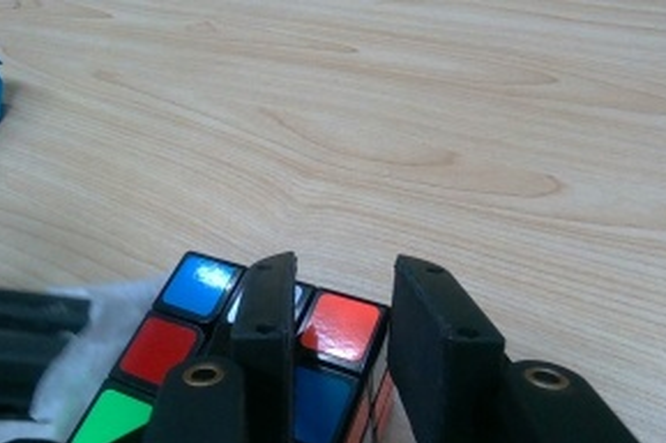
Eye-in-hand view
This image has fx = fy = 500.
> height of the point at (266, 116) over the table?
Its height is 0.0 in.
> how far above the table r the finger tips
The tips are 2.2 in up.
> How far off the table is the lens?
It's 6.1 in up.
